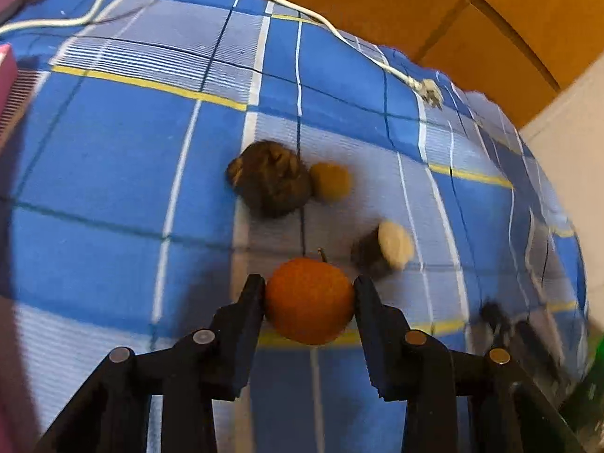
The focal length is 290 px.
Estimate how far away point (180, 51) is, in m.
0.198
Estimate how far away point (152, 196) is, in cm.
14.0
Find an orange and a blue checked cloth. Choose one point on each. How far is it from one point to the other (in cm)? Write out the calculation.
Orange: pixel (309, 294), depth ≈ 9.5 cm
Blue checked cloth: pixel (116, 233), depth ≈ 12.1 cm
Gap in the image plane ≈ 9.8 cm
Depth gap = 12.1 − 9.5 = 2.6 cm
Distance = √(gap in the image plane² + depth gap²) = √(9.8² + 2.6²) = 10.1 cm
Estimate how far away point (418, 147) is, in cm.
27.4
